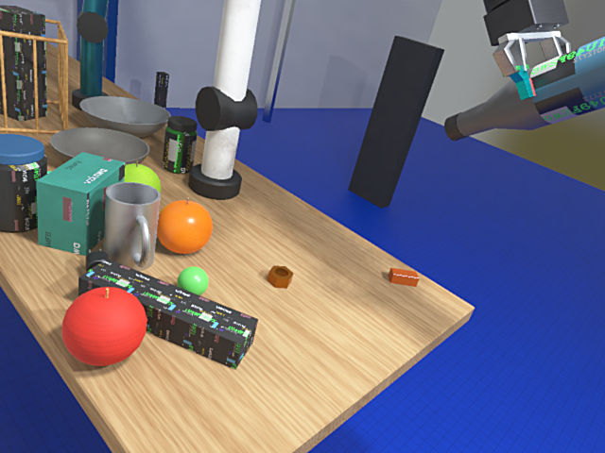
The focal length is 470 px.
- From where this photo was taken, how far away is the box at [180, 313], in inches?
- 20.3in
- Which sits closer to the camera, pixel [80, 205] or the bowl at [99, 144], in this frame?
- Pixel [80, 205]
- How far does the mug at [131, 224] lie from the point of view of this shot, in inches?
- 23.1in
- the camera and pixel [370, 206] more than 60in apart? True or false?
- True
